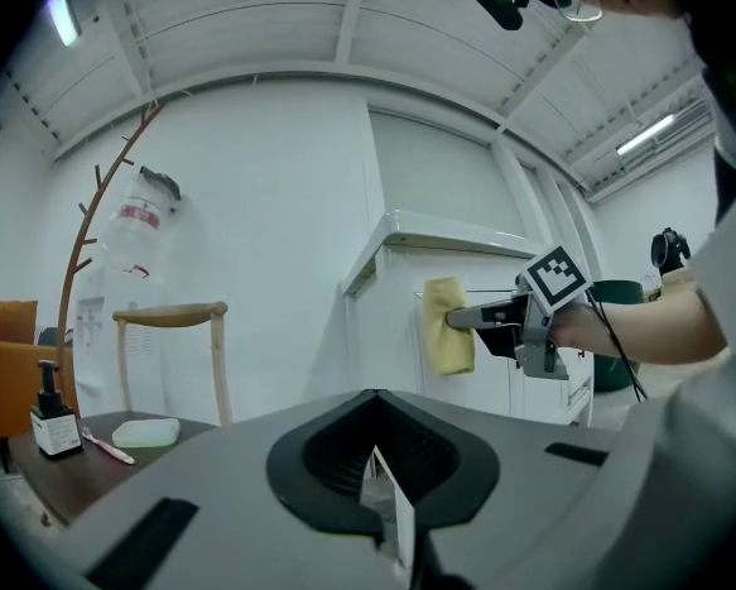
In terms of distance from the camera, by what margin does the surface at (498, 186) exceed the surface at (429, 303), in cm? A rough figure will do. Reply in plain English.
Relative to the surface at (429, 303), the surface at (498, 186) is further back by 130 cm.

Estimate depth: the surface at (463, 171). (Unit: cm) A rough figure will do. Reply in plain English.
Judging by eye, the surface at (463, 171) is 148 cm from the camera.

Please report the distance between the lens and the cloth at pixel (447, 331). (Unit: cm) A rough figure will do. Reply in plain English.
The distance from the camera to the cloth at pixel (447, 331) is 28 cm.

Q: distance between the cloth at pixel (447, 331) and the surface at (287, 137), in cm? A rough figure will do. Reply in plain English.
Measured in 3D, the distance from the cloth at pixel (447, 331) to the surface at (287, 137) is 141 cm.

i need the depth for the surface at (479, 374)
(Unit: cm) A rough figure will do. Reply in plain English.
The surface at (479, 374) is at a depth of 34 cm.

What's the length of the vector from the surface at (463, 171) to the surface at (385, 152), in cm? A rough figure will do. Reply in plain English.
Measured point to point, the surface at (463, 171) and the surface at (385, 152) are 79 cm apart.

depth of the surface at (287, 137)
(Unit: cm) A rough figure will do. Reply in plain English.
The range from the camera to the surface at (287, 137) is 95 cm.

